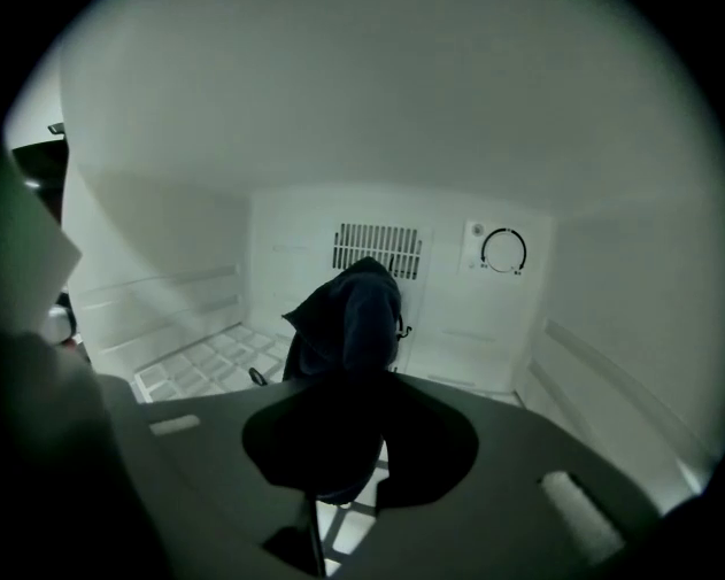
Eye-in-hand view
Query: Is point (224, 315) more distant from the camera than 10 cm?
Result: Yes
Query: Is point (425, 352) more distant from the camera than 10 cm?
Result: Yes
Query: Is point (346, 330) more distant from the camera than 21 cm?
Result: No
Query: Is point (498, 198) more distant from the camera than 4.5 cm?
Result: Yes
Query: Is point (407, 237) more distant from the camera than 7 cm?
Result: Yes
